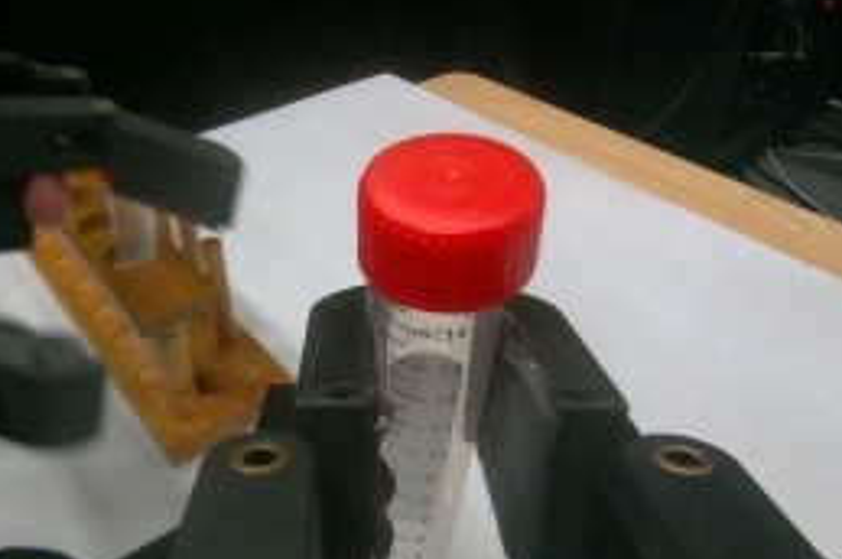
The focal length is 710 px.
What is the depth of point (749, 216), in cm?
49.3
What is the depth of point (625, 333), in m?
0.38
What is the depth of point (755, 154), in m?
1.77
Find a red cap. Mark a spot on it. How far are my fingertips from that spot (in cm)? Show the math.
Where the fingertips would meet: at (415, 352), depth ≈ 11.2 cm
Red cap: at (453, 196), depth ≈ 7.4 cm
Ahead = object depth - fingertip depth = 7.4 - 11.2 = -3.8 cm
Right of the fingertips ≈ 0.1 cm
Down from the fingertips ≈ -1.9 cm
Straight-line distance = sqrt(ahead^2 + right^2 + down^2) = sqrt((-3.8)^2 + 0.1^2 + (-1.9)^2) = 4.2 cm
